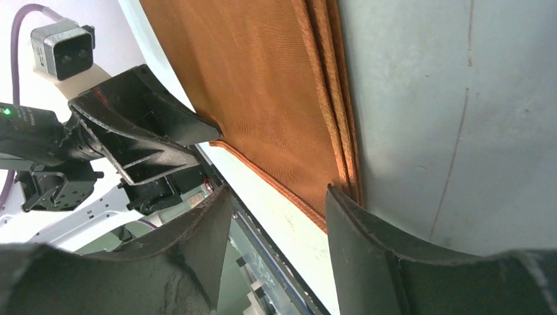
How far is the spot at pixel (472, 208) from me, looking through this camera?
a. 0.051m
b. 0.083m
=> b
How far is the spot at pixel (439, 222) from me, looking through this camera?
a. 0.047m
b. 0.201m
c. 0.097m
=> c
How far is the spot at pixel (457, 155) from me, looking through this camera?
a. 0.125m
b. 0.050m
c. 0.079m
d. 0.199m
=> c
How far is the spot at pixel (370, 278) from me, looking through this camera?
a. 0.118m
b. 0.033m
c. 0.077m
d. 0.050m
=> c
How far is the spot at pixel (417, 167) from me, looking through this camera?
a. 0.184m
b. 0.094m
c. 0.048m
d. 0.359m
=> b
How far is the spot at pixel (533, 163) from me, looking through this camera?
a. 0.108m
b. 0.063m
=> b
